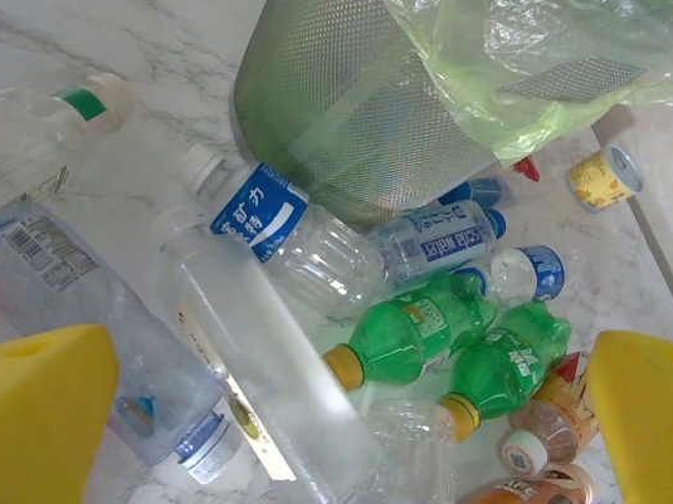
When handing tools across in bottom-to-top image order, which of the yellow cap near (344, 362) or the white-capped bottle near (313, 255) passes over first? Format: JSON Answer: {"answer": "the yellow cap"}
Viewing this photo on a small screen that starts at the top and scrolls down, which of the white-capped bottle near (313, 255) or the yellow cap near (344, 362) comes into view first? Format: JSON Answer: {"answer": "the white-capped bottle"}
